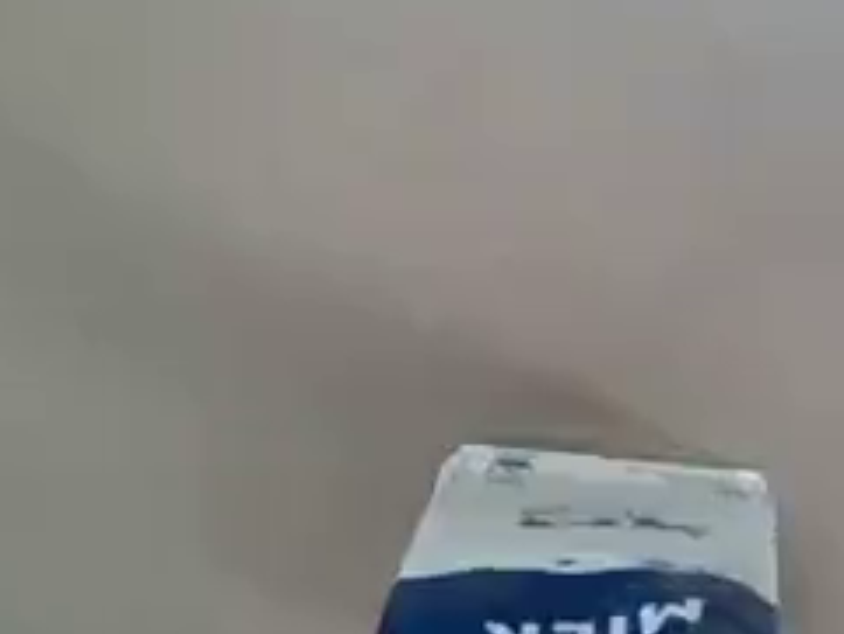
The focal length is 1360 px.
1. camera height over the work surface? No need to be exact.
330 mm
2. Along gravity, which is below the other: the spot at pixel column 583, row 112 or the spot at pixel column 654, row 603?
The spot at pixel column 583, row 112
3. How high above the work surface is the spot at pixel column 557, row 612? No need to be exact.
123 mm
